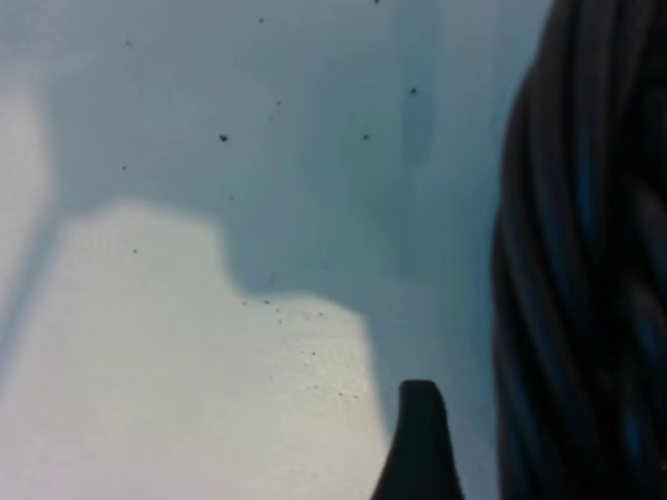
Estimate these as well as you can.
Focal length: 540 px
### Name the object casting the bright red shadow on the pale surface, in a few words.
The shadow is bluish-grey, not red.

### what depth is the white table at x=188, y=344 at
A rough figure will do. Reply in plain English.
6 inches from the camera.

### Not the pixel distance, the real one: how far is the surface at x=108, y=481 from the white table at x=188, y=344? A rough figure will do. Reply in plain English.
Straight line: 2 inches.

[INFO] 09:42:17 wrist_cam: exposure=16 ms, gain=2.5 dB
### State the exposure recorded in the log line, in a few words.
16 ms

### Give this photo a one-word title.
Shadows

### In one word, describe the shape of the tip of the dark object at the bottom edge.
Rounded

